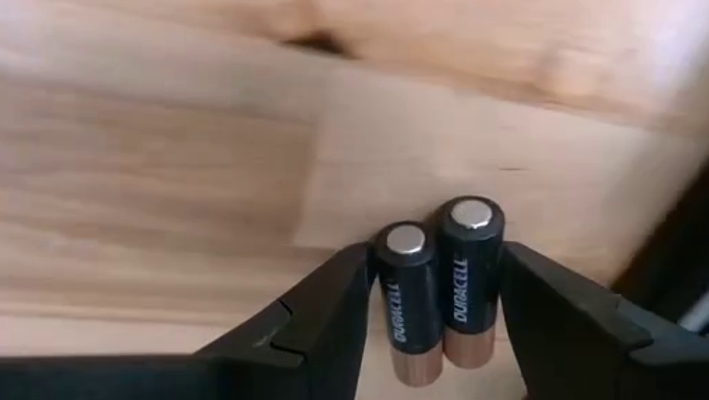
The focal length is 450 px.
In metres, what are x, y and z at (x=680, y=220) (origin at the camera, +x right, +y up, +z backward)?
(0.086, -0.006, -0.112)

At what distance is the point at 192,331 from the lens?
0.13m

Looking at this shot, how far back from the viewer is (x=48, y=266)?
0.366 feet

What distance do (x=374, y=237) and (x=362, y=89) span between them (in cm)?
3.9

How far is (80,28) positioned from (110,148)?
0.02 m

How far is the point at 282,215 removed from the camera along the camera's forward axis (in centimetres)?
10.5

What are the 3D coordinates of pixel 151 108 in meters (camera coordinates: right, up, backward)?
(-0.038, 0.017, -0.088)

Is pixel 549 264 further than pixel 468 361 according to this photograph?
No

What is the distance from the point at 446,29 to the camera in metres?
0.08

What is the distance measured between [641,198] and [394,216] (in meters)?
0.06

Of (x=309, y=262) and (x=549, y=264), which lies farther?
(x=309, y=262)

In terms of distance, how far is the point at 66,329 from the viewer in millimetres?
125

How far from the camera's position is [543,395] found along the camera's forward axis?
8.0 centimetres

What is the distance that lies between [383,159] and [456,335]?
0.05 meters

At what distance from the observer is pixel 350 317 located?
0.08 meters

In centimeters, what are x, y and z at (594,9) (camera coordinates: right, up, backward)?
(4.5, 3.6, -7.9)

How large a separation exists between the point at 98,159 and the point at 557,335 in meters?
0.09

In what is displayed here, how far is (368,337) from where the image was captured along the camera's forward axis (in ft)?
0.44

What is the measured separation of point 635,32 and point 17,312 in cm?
15.6

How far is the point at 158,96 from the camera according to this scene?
0.09 meters
